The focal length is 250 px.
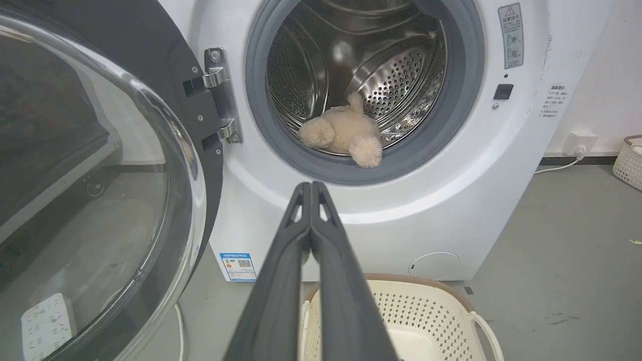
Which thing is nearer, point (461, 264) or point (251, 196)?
point (251, 196)

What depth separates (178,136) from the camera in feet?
0.654

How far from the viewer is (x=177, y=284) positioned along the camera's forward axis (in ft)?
0.781

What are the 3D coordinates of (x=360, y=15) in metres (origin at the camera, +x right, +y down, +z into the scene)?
(0.105, -0.390, 0.594)

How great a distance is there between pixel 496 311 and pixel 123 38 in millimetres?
806

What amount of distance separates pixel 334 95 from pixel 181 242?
1.916 ft

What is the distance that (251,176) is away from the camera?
1.448 feet

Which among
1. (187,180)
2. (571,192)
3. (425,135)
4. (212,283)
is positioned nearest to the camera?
(187,180)

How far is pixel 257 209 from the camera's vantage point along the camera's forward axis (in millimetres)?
461

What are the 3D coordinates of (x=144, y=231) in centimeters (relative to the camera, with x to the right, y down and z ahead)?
(-20.5, 6.9, 28.7)

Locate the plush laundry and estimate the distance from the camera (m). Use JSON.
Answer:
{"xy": [346, 134], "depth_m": 0.500}

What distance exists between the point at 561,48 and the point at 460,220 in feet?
1.004

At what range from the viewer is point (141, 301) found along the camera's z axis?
0.257 metres

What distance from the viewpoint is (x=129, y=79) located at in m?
0.168

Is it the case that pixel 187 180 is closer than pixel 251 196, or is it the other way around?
pixel 187 180

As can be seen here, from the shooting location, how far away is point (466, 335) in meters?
0.404

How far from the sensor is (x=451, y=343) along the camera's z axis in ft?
1.465

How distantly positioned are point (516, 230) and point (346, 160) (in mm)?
639
